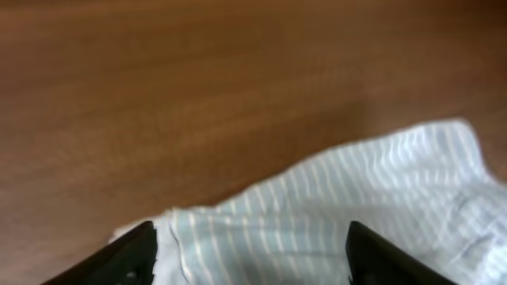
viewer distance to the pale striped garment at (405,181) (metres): 0.212
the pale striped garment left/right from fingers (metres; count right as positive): 0.127
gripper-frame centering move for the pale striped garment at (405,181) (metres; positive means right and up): (0.127, -0.050)
